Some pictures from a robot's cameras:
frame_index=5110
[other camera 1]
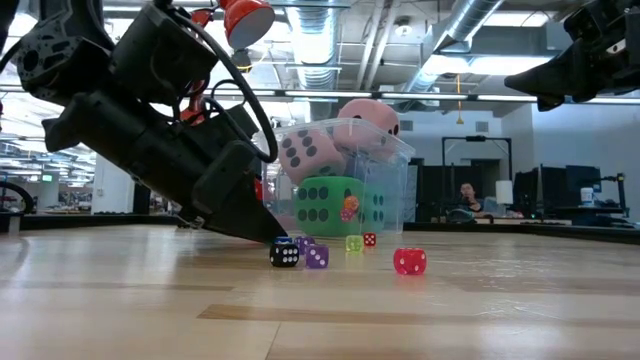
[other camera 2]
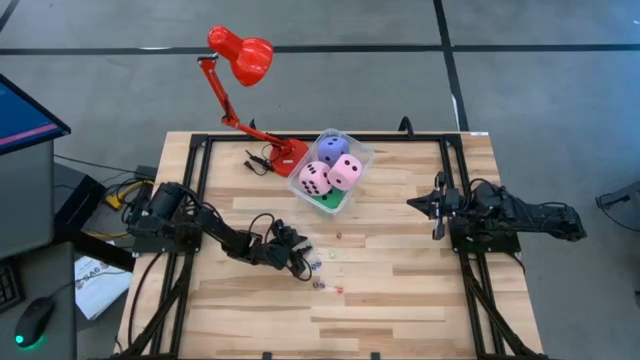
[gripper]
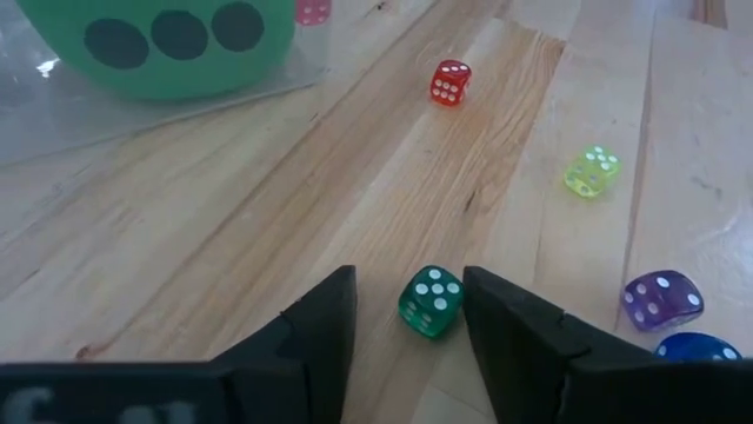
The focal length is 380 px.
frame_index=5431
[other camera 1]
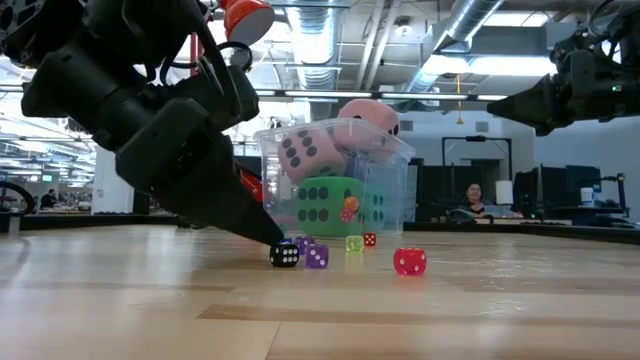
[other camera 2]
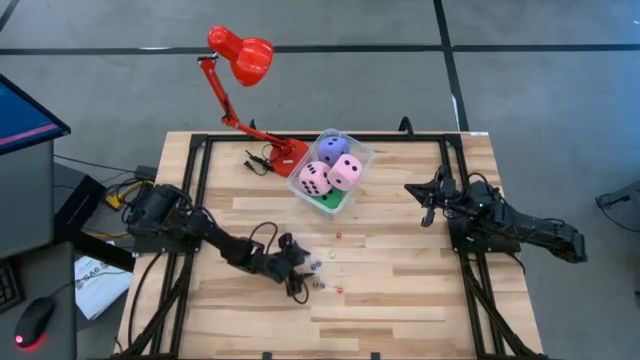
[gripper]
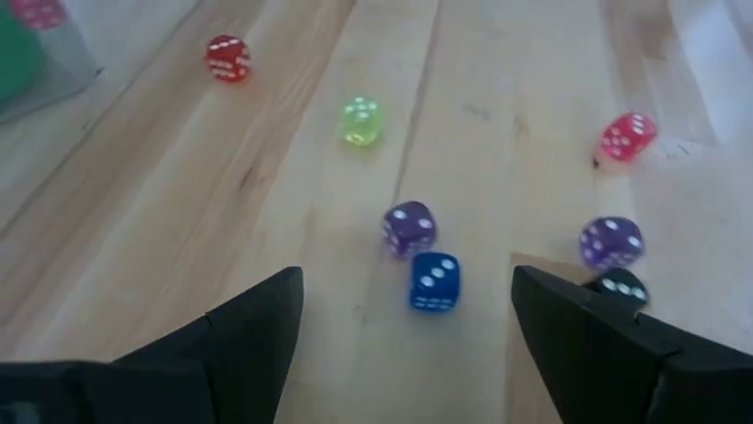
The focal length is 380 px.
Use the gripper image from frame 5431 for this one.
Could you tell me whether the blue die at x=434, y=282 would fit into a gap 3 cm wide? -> yes
